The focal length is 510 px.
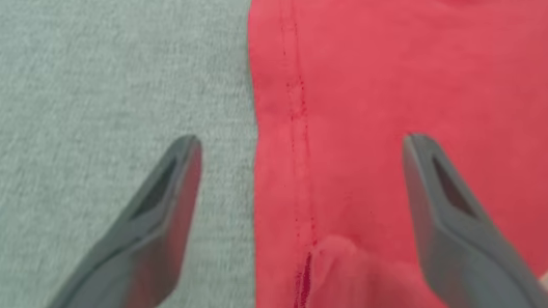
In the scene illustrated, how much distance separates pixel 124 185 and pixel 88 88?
4.8 centimetres

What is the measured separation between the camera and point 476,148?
6.84 inches

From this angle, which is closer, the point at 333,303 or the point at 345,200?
the point at 333,303

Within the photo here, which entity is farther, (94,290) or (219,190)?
(219,190)

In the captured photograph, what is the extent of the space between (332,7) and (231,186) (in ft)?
0.31

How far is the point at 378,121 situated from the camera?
17.7cm

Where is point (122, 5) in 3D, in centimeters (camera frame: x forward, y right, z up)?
(22.5, -6.7, 6.7)

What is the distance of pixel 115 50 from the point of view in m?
0.20

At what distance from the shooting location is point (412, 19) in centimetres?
21.5

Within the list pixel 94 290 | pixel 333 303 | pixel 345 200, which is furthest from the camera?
pixel 345 200

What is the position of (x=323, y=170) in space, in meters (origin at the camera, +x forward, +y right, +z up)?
(0.162, 0.016, -0.005)

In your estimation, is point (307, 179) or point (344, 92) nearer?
point (307, 179)

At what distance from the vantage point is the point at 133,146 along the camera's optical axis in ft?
0.57

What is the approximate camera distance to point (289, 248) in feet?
0.48

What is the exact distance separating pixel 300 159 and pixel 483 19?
4.68 inches

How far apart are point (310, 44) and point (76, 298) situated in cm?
14.7

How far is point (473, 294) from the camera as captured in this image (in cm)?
7.4

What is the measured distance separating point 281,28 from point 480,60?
0.08m

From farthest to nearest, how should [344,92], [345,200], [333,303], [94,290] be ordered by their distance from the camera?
[344,92]
[345,200]
[333,303]
[94,290]

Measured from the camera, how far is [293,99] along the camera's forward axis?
0.18 metres

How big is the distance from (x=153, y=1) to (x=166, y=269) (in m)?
0.17

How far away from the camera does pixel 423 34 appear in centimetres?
20.9

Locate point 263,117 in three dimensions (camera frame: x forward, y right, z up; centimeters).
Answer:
(17.8, -0.4, 1.3)
